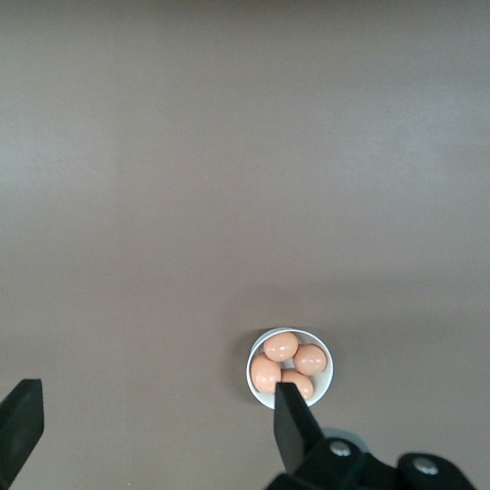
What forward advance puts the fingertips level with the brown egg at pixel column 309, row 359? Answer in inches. 13.9in
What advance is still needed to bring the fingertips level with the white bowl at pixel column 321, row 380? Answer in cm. 35.9cm
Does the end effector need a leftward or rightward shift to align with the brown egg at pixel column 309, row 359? right
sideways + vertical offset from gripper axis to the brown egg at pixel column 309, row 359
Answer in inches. right: 7.0in; down: 5.3in
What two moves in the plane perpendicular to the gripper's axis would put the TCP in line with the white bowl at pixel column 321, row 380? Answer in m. right: 0.197m; down: 0.167m
